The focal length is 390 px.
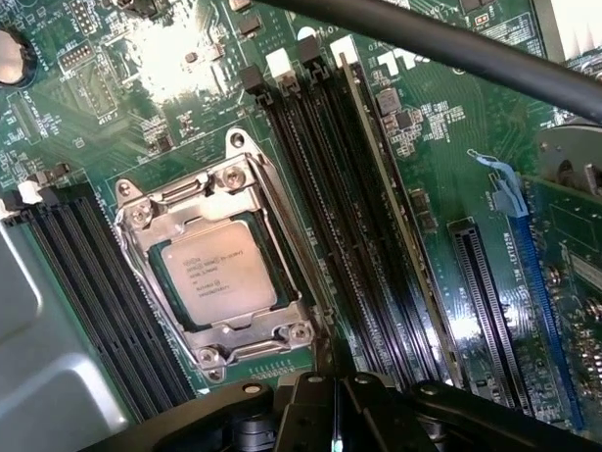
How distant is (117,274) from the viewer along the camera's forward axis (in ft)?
0.578

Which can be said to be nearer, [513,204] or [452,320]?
[513,204]

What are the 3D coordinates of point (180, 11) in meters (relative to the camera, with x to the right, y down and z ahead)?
(-0.044, -0.079, 0.141)

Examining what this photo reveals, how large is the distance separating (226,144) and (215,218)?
0.095 feet

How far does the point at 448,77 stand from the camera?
0.130 m

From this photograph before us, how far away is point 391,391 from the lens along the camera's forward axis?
0.105 meters

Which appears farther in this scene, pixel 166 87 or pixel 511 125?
pixel 166 87

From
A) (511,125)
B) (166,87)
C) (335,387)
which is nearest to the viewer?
(335,387)

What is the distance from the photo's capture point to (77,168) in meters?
0.168

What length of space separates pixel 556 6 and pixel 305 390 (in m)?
0.128

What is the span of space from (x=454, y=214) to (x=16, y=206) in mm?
174

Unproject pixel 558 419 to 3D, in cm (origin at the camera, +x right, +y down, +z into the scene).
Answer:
(10.5, 7.9, 15.4)

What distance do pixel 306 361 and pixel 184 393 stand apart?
66mm

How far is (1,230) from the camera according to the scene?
0.175 meters

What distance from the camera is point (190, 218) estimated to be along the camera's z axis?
155mm

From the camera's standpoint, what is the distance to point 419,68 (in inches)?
5.16

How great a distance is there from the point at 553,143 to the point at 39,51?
18.9 cm

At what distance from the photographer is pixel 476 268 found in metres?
0.136

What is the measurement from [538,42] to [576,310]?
8.4cm

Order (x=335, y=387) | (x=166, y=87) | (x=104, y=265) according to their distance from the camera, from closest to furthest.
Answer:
1. (x=335, y=387)
2. (x=166, y=87)
3. (x=104, y=265)

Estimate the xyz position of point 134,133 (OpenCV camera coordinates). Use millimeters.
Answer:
(-68, -38, 158)

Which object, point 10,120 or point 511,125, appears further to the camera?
point 10,120

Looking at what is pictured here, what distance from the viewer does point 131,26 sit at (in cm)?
14.7
